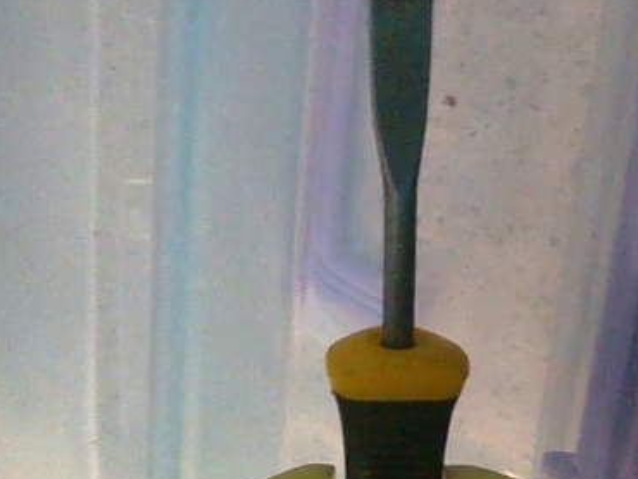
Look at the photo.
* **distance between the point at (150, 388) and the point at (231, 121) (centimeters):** 15
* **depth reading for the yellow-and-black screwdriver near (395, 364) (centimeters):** 8
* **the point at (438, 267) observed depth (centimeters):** 21
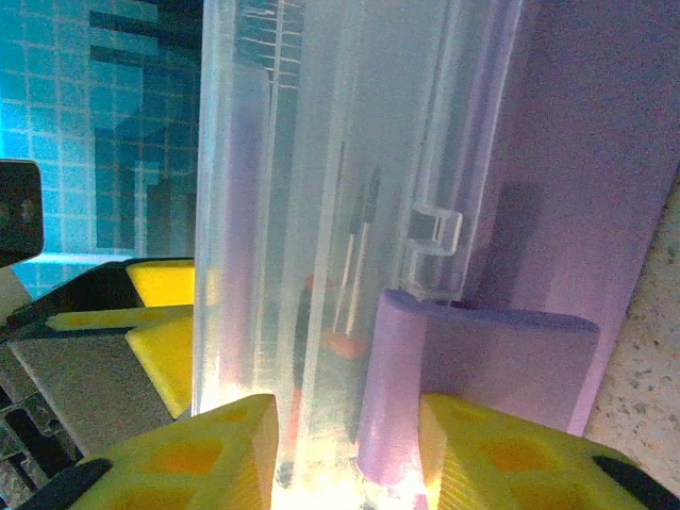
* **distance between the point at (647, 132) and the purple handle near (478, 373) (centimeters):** 8
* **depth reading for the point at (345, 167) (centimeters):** 9
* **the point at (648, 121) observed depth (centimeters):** 11
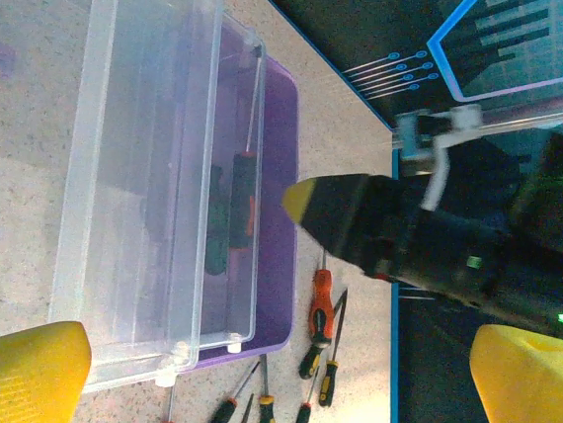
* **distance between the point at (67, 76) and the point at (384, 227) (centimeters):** 25
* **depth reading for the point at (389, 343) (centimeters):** 76
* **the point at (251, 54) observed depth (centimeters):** 30
